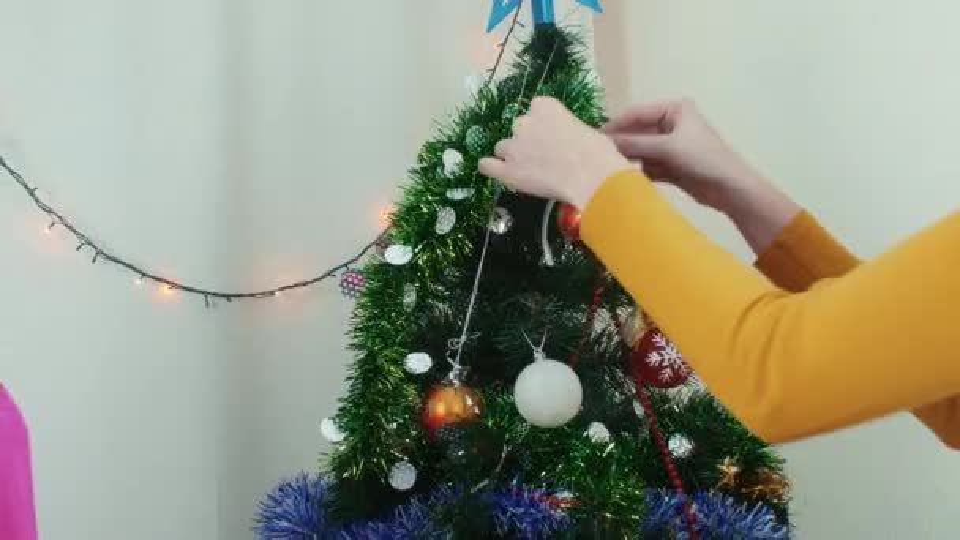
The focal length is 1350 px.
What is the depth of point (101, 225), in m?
1.762
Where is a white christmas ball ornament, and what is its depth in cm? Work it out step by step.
Position in the image: (548, 393)
Edge pixels: (523, 370), (575, 416)
Size in pixels = sqrt((575 - 523)^2 + (416 - 370)^2) = 69 px
Actual size: about 6.5 cm
Depth = focal length * actual size / size in pixels = 1350 * 6.5 / 69 = 127.2 cm
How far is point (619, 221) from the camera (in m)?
1.077
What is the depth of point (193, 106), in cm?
187.5
